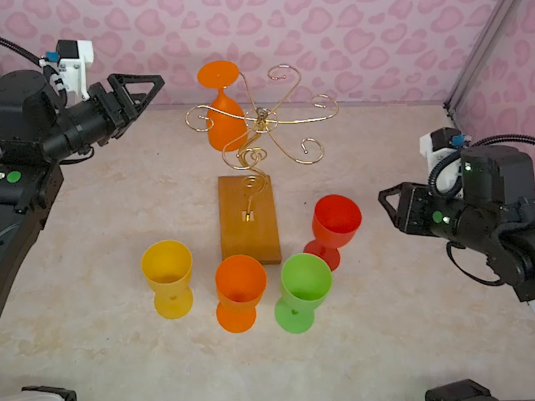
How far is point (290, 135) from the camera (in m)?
1.186
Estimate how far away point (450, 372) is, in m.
0.818
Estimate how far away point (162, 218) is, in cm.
102.0
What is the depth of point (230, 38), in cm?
110.6
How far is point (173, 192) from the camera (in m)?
1.059
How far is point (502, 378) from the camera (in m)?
0.810
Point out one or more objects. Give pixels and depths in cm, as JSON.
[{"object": "red wine glass", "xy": [336, 217], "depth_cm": 85.7}, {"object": "green wine glass", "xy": [307, 281], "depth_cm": 81.8}, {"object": "yellow wine glass", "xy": [168, 266], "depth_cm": 83.6}, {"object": "gold wire glass rack", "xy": [246, 156], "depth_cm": 84.2}, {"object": "wooden rack base", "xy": [248, 228], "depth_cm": 99.0}]
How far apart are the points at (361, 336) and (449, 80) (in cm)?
71.8
